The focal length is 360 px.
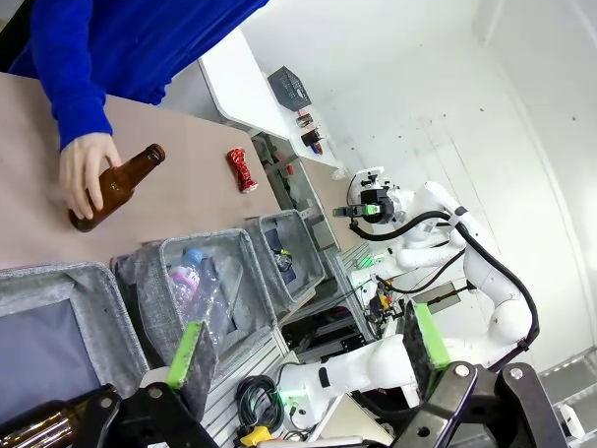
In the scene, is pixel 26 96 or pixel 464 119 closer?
pixel 26 96

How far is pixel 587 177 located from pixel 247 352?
317.1 cm

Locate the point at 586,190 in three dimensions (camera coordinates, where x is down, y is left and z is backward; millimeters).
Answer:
(-303, -2555, -2421)

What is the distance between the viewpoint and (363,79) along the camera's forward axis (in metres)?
3.38

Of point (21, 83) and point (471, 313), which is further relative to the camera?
point (471, 313)

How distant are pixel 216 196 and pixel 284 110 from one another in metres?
1.33

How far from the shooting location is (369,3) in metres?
2.19

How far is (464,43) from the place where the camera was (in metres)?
2.97

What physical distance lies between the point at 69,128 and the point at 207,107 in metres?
1.60

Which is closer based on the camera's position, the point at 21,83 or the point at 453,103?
the point at 21,83

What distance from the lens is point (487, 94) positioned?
2975mm

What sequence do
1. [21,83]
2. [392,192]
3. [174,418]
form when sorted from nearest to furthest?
[174,418] < [21,83] < [392,192]

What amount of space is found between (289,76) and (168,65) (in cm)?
141.9

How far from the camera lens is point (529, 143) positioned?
2.89m

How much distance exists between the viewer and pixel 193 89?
188.2cm

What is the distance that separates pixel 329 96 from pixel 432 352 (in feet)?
12.10

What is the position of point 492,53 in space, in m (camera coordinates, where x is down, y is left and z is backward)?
(-1.665, -1.890, -2.853)

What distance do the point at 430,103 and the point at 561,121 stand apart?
50.71 inches

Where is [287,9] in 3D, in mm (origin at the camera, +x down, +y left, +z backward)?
(-1396, 70, -2038)

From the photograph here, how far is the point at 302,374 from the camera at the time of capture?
0.95 metres

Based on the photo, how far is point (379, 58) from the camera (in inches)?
122.62

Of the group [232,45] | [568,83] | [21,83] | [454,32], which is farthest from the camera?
[454,32]

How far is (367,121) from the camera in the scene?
134.85 inches
